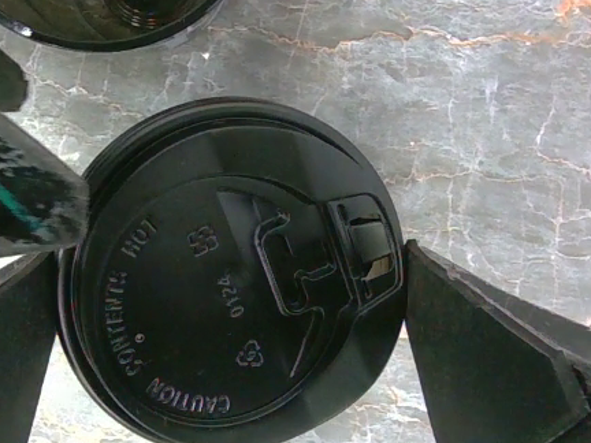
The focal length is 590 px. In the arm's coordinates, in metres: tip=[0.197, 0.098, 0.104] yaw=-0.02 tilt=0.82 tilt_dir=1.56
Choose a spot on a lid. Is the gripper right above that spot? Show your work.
Lid: at (233, 272)
Where the gripper would land: (230, 258)
Error right in the image ~ 0.001 m
Error up in the image ~ -0.001 m
Image right, in the arm's axes = (cos(yaw), sin(yaw)) = (cos(-0.02), sin(-0.02)) = (1.000, -0.020)
Image up, in the arm's axes = (-sin(yaw), cos(yaw)) = (0.020, 1.000)
Move = error right * image right + error up * image up = 0.001 * (1.000, -0.020) + (-0.001) * (0.020, 1.000) = (0.001, -0.001) m
Goal = tip + move = (0.197, 0.098) + (0.001, -0.001) = (0.198, 0.097) m
Length of the move = sqrt(0.001**2 + (-0.001)**2) = 0.001 m
Lined up (within 0.02 m)? 0.001 < 0.02, so yes
